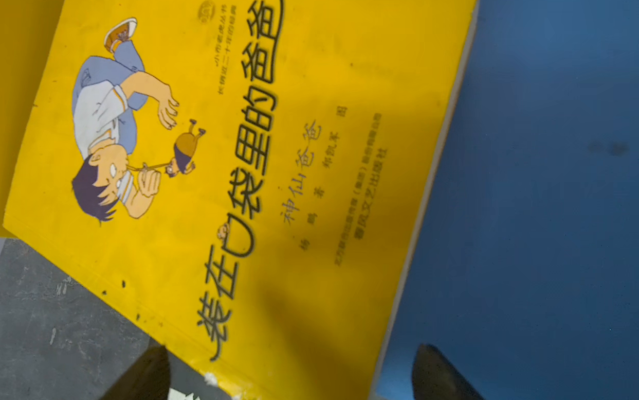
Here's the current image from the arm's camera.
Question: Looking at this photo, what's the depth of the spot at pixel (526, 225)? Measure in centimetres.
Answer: 12.7 cm

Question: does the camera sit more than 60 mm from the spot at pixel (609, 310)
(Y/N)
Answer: Y

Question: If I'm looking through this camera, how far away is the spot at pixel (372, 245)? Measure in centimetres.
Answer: 10.5 cm

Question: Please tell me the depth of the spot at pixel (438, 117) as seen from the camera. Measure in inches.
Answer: 4.0 in

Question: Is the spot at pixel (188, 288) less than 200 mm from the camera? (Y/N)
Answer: Y

